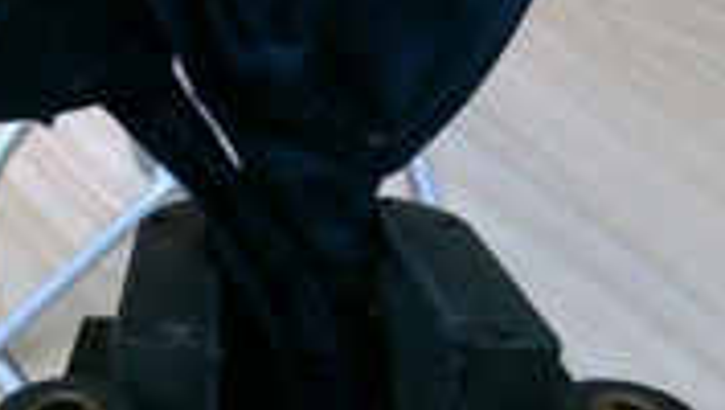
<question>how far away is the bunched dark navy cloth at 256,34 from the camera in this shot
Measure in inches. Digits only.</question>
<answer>3.7</answer>
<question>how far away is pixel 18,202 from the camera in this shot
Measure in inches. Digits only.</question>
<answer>9.9</answer>
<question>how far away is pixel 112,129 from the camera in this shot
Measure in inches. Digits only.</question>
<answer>10.4</answer>
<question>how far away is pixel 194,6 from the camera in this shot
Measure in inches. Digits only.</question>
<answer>3.6</answer>
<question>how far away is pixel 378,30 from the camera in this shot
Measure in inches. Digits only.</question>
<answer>3.6</answer>
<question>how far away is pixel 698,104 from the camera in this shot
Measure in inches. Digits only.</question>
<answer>11.1</answer>
